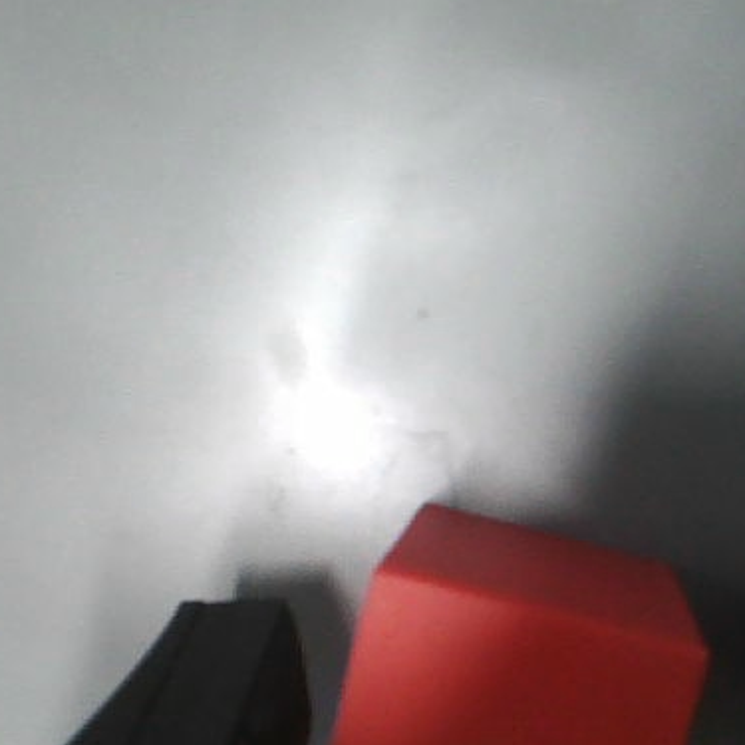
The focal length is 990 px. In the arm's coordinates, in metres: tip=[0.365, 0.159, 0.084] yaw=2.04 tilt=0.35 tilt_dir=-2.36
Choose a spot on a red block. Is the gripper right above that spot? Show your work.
Red block: at (527, 664)
Spot straight below the gripper: (515, 662)
Gap right in the image ≈ 0.002 m
Gap up in the image ≈ 0.004 m
Image right, in the arm's axes = (cos(yaw), sin(yaw)) = (cos(2.04), sin(2.04)) = (-0.452, 0.892)
Image up, in the arm's axes = (-sin(yaw), cos(yaw)) = (-0.892, -0.452)
Move = gap right × image right + gap up × image up = 0.002 × (-0.452, 0.892) + 0.004 × (-0.892, -0.452) = (-0.004, 0.000) m
Target = tip + move = (0.365, 0.159) + (-0.004, 0.000) = (0.361, 0.159) m
Distance to move = √((-0.004)² + 0.000²) = 0.004 m
Lined up (within 0.02 m)? 0.004 < 0.02, so yes
